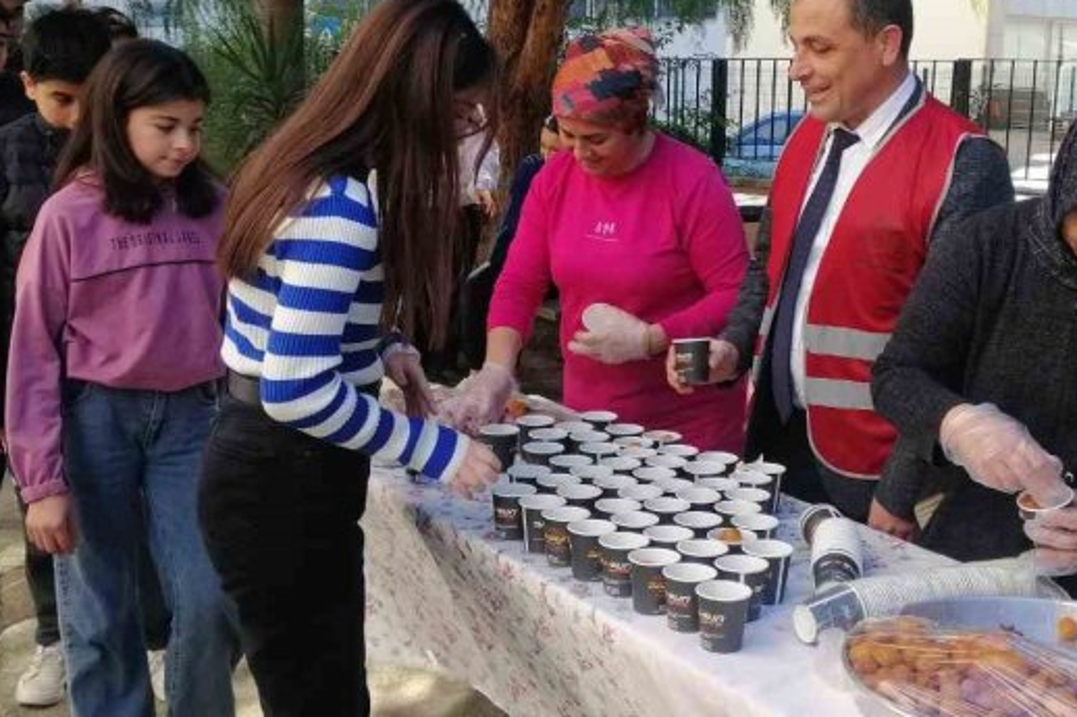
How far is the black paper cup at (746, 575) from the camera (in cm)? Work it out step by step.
Edges: (752, 554), (752, 619)
Real size ≈ 9.3 cm
Size in the image = 619 − 554 = 65 px
Focal length ≈ 1350 px
Depth = focal length × real size ÷ size in the image = 1350 × 9.3 ÷ 65 = 193.2 cm
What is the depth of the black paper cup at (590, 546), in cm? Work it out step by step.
Edges: (591, 518), (591, 582)
Real size ≈ 9.9 cm
Size in the image = 582 − 518 = 64 px
Depth = focal length × real size ÷ size in the image = 1350 × 9.9 ÷ 64 = 208.8 cm
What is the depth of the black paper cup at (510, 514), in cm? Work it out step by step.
Edges: (512, 481), (512, 540)
Real size ≈ 10.0 cm
Size in the image = 540 − 481 = 59 px
Depth = focal length × real size ÷ size in the image = 1350 × 10.0 ÷ 59 = 228.8 cm
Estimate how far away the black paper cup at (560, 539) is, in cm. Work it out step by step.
Edges: (564, 503), (564, 567)
Real size ≈ 10.4 cm
Size in the image = 567 − 503 = 64 px
Depth = focal length × real size ÷ size in the image = 1350 × 10.4 ÷ 64 = 219.4 cm
